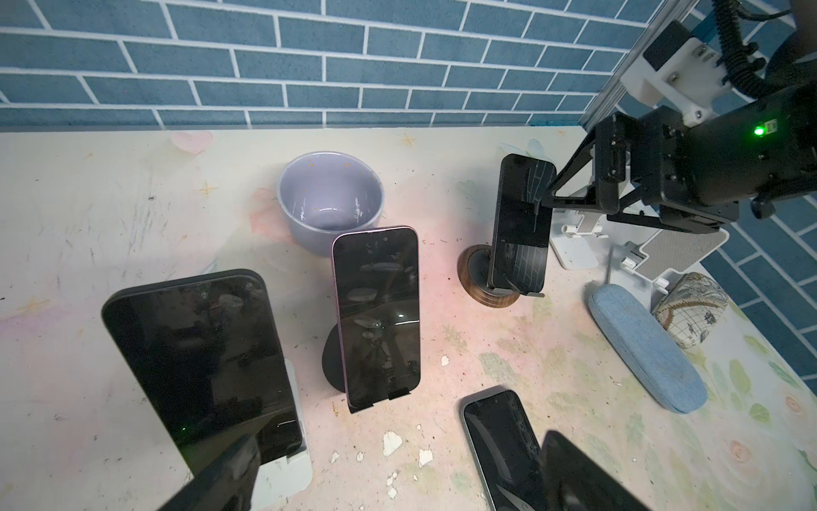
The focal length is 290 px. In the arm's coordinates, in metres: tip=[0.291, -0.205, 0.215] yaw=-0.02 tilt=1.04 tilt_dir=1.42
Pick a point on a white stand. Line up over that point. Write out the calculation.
White stand: at (285, 476)
Going straight down, the gripper lands at: (345, 464)
Offset right in the image ≈ -0.051 m
Offset up in the image ≈ -0.008 m
Image right, in the arm's axes = (cos(yaw), sin(yaw)) = (cos(-0.02), sin(-0.02)) = (1.000, -0.020)
Image up, in the arm's axes = (-sin(yaw), cos(yaw)) = (0.020, 1.000)
Move = offset right × image right + offset up × image up = -0.051 × (1.000, -0.020) + (-0.008) × (0.020, 1.000) = (-0.051, -0.007) m
Target = tip + move = (0.291, -0.205) + (-0.051, -0.007) = (0.240, -0.212) m
Distance to move = √((-0.051)² + (-0.007)²) = 0.051 m
Lined up to begin with (within 0.02 m)? 0.051 ≥ 0.02, so no
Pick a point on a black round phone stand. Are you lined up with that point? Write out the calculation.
Black round phone stand: at (333, 364)
Going straight down, the gripper lands at: (345, 464)
Offset right in the image ≈ -0.021 m
Offset up in the image ≈ 0.084 m
Image right, in the arm's axes = (cos(yaw), sin(yaw)) = (cos(-0.02), sin(-0.02)) = (1.000, -0.020)
Image up, in the arm's axes = (-sin(yaw), cos(yaw)) = (0.020, 1.000)
Move = offset right × image right + offset up × image up = -0.021 × (1.000, -0.020) + 0.084 × (0.020, 1.000) = (-0.019, 0.084) m
Target = tip + move = (0.291, -0.205) + (-0.019, 0.084) = (0.272, -0.121) m
Distance to move = √((-0.019)² + 0.084²) = 0.086 m
Lined up (within 0.02 m)? 0.086 ≥ 0.02, so no
